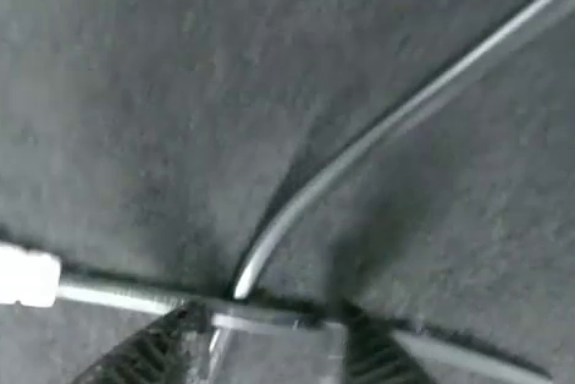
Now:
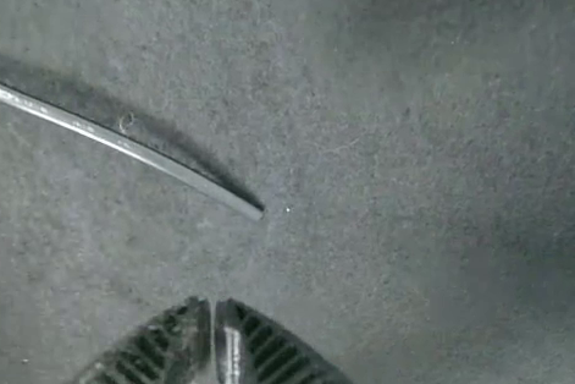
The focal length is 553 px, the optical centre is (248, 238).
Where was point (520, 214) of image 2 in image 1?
out of view
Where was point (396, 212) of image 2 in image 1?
out of view
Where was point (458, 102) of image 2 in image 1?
out of view
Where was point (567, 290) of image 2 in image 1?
out of view
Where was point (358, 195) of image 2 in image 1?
out of view
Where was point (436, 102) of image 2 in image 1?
out of view
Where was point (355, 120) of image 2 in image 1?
out of view
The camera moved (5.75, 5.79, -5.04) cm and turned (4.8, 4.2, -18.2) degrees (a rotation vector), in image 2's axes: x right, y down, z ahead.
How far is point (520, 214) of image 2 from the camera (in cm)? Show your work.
Same point in image 1: out of view, so can't triangulate
Depth ≈ 18.5 cm
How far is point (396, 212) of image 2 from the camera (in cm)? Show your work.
Same point in image 1: out of view, so can't triangulate
Depth ≈ 18.6 cm
